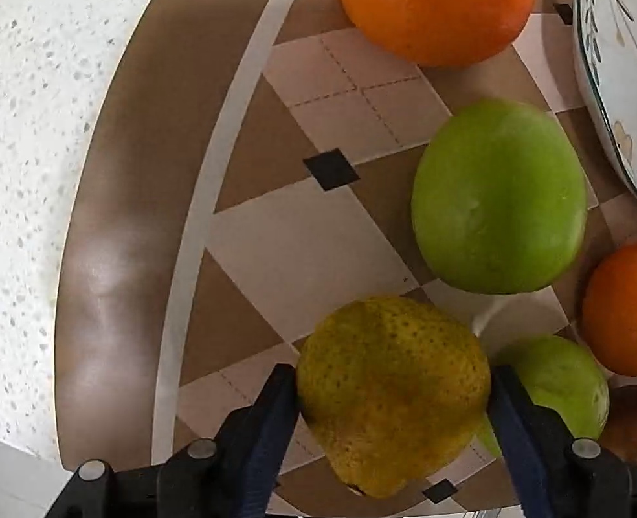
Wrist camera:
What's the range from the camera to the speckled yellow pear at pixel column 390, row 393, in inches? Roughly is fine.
3 in
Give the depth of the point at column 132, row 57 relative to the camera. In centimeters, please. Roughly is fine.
11 cm
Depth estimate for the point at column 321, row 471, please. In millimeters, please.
142 mm
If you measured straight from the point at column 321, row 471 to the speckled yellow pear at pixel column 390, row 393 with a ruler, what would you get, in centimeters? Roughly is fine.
8 cm
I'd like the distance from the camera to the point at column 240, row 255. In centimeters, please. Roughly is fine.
13 cm
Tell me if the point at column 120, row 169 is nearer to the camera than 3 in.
no
